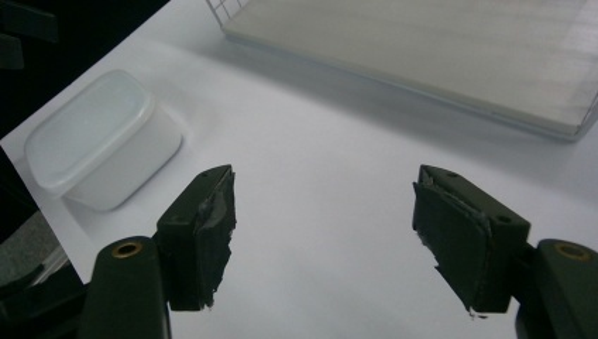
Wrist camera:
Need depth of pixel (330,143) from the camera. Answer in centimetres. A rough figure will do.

~27 cm.

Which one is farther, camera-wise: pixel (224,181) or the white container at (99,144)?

The white container at (99,144).

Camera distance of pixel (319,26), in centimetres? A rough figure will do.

~34 cm.

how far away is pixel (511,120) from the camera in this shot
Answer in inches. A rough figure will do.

~9 in.

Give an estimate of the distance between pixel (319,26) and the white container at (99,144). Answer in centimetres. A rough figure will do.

~25 cm.

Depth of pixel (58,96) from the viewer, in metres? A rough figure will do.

~0.47 m.

